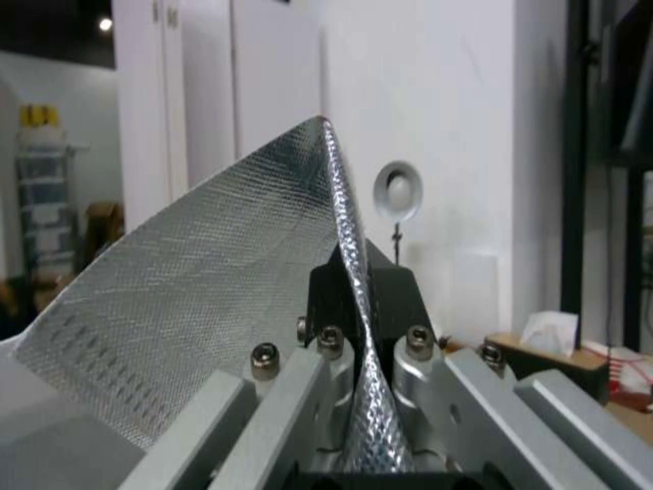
If I'm looking through this camera, how far away is pixel column 96, row 378, in m? 0.16
What's the distance to pixel column 400, row 115 from the camera position, in m? 1.16
Estimate the true distance between pixel column 96, row 378 and pixel column 355, row 278. [m] 0.14
what depth is pixel column 355, row 278 at
[m] 0.11
